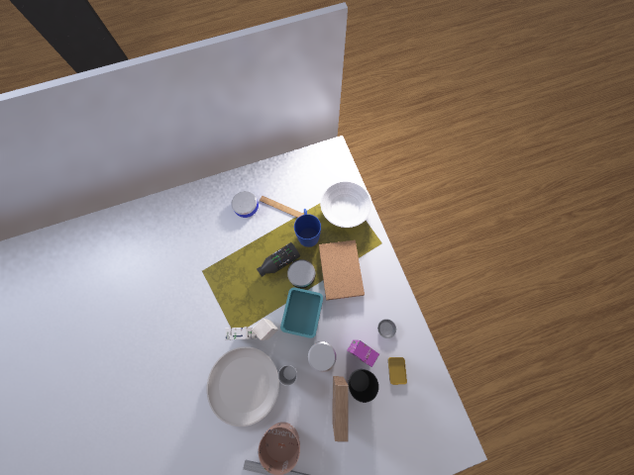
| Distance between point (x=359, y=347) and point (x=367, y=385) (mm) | 199 millimeters |
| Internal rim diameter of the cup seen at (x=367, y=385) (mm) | 75 millimeters |
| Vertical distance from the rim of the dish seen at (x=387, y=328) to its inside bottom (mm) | 12 millimeters |
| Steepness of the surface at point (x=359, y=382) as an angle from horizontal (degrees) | 0 degrees |
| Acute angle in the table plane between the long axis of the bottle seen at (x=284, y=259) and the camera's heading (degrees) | 58 degrees |
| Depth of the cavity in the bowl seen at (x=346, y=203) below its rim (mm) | 44 millimeters |
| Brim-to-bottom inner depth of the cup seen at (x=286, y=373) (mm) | 60 millimeters |
